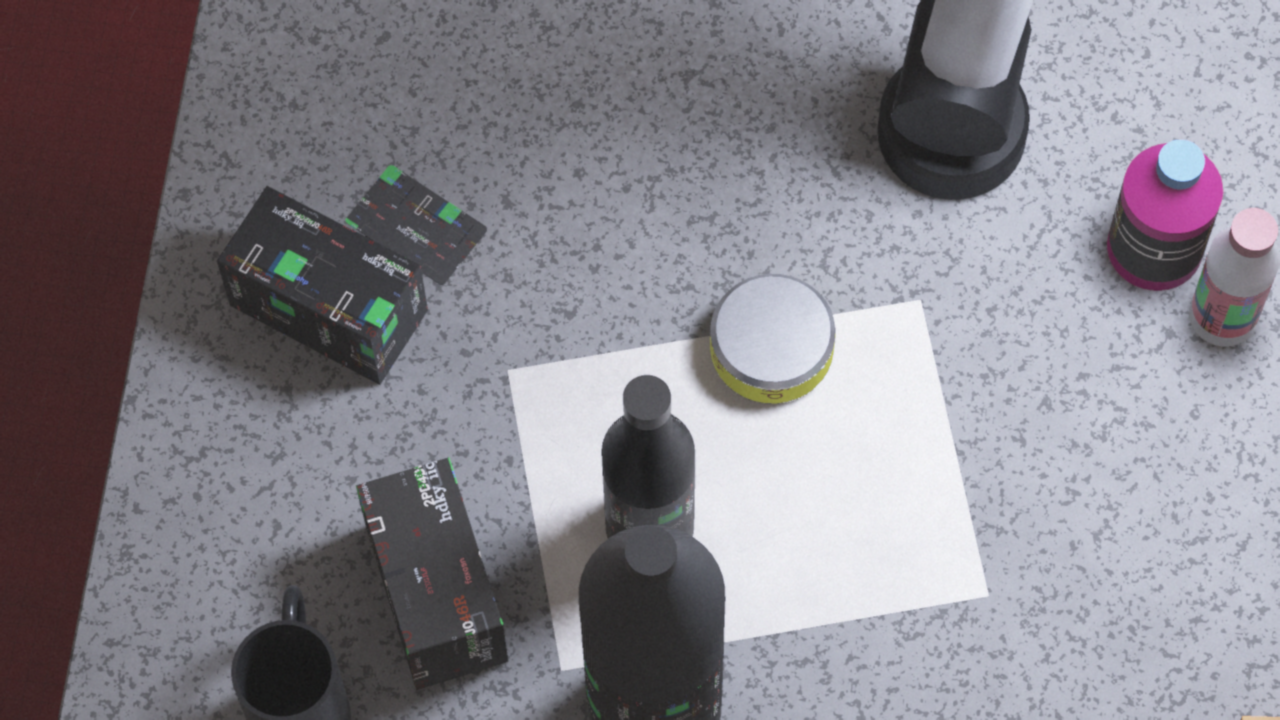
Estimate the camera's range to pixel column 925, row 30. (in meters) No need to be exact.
2.3 m.
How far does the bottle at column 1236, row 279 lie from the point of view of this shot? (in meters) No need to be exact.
2.3 m.
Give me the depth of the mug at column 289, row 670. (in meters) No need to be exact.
2.3 m.
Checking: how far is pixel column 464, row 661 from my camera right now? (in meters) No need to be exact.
2.3 m.
